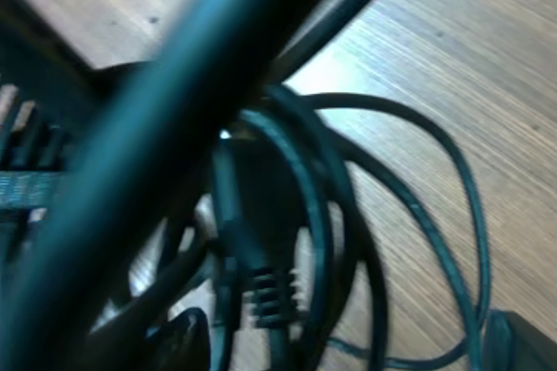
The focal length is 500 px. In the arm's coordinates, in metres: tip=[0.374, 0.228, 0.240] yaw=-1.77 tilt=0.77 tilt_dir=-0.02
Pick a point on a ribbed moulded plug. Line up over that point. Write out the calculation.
Ribbed moulded plug: at (270, 284)
Going straight down, the gripper lands at: (420, 326)
Offset right in the picture ~ -0.017 m
Offset up in the picture ~ 0.010 m
Picture right, in the arm's axes = (cos(yaw), sin(yaw)) = (cos(-1.77), sin(-1.77)) = (-0.198, -0.980)
Picture up, in the arm's axes = (-sin(yaw), cos(yaw)) = (0.980, -0.198)
Move = offset right * picture right + offset up * picture up = -0.017 * (-0.198, -0.980) + 0.010 * (0.980, -0.198) = (0.013, 0.015) m
Target = tip + move = (0.374, 0.228) + (0.013, 0.015) = (0.387, 0.243) m
Distance to move = sqrt(0.013**2 + 0.015**2) = 0.01985 m
Already lined up (within 0.02 m)? 0.01985 < 0.02, so yes
